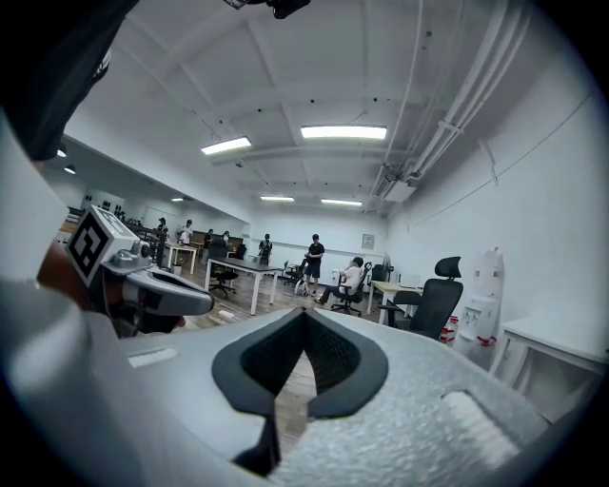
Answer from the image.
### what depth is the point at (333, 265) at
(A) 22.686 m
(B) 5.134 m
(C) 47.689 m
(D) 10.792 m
(B) 5.134 m

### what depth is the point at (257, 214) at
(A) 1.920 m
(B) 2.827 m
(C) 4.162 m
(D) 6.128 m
(D) 6.128 m

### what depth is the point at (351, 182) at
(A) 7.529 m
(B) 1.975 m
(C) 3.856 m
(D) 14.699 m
(C) 3.856 m

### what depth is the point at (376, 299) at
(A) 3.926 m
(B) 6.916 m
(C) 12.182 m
(A) 3.926 m

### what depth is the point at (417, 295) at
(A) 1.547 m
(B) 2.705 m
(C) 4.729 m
(A) 1.547 m

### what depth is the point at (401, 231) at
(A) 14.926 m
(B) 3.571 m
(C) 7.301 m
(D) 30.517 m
(B) 3.571 m

